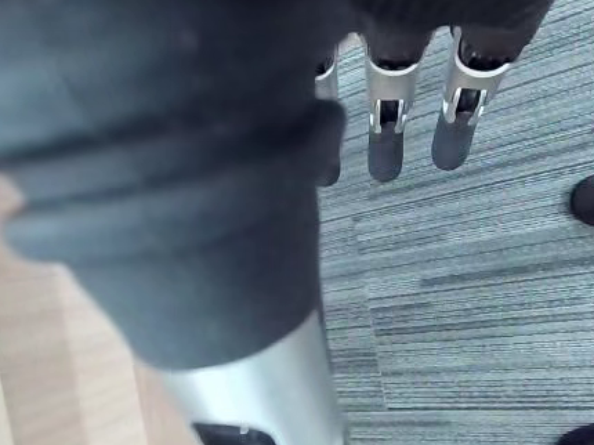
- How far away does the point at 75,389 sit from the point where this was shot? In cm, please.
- 70.4 cm
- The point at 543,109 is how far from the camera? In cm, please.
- 51.8 cm
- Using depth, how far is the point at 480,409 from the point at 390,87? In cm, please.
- 56.8 cm
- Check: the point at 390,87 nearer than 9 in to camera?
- yes
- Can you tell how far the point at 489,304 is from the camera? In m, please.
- 0.546 m
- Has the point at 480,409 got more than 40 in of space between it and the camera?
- no
